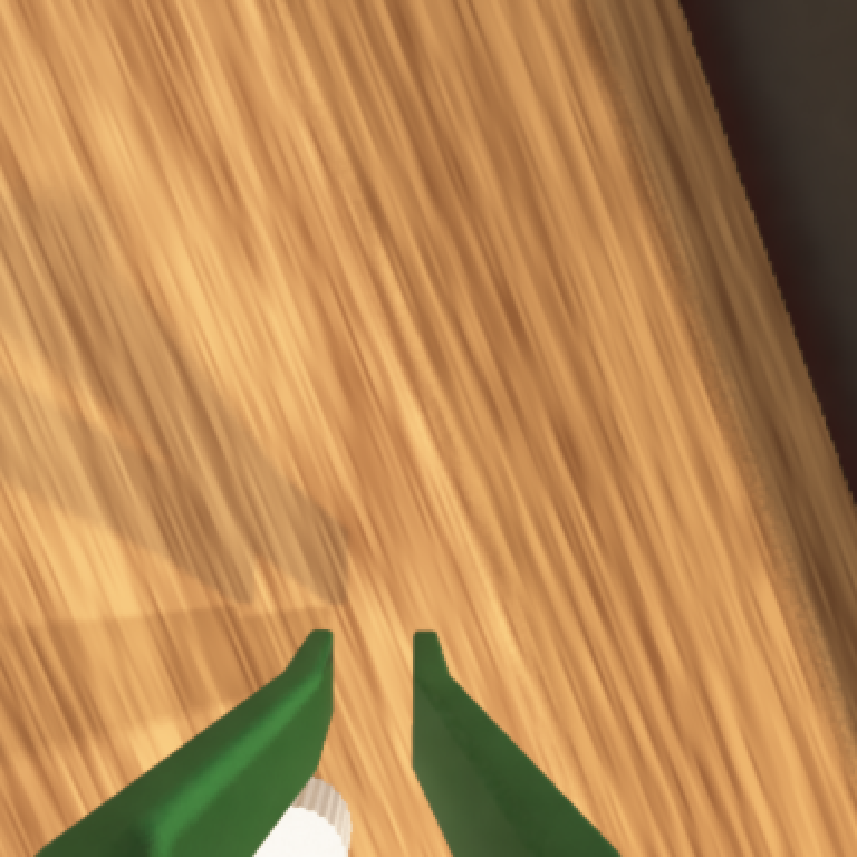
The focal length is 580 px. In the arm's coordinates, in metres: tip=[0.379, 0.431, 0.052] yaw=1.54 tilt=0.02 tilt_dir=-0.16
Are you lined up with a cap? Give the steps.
Cap: pixel (311, 826)
Going straight down, the gripper lands at: (380, 627)
Gap right in the image ~ -0.018 m
Gap up in the image ~ -0.054 m
Image right, in the arm's axes = (cos(yaw), sin(yaw)) = (cos(1.54), sin(1.54)) = (0.031, 1.000)
Image up, in the arm's axes = (-sin(yaw), cos(yaw)) = (-1.000, 0.031)
Move = gap right * image right + gap up * image up = -0.018 * (0.031, 1.000) + (-0.054) * (-1.000, 0.031) = (0.053, -0.020) m
New position = tip + move = (0.379, 0.431) + (0.053, -0.020) = (0.432, 0.411) m
Distance to move = sqrt(0.053**2 + (-0.020)**2) = 0.057 m
Lined up (within 0.02 m)? 0.057 >= 0.02, so no
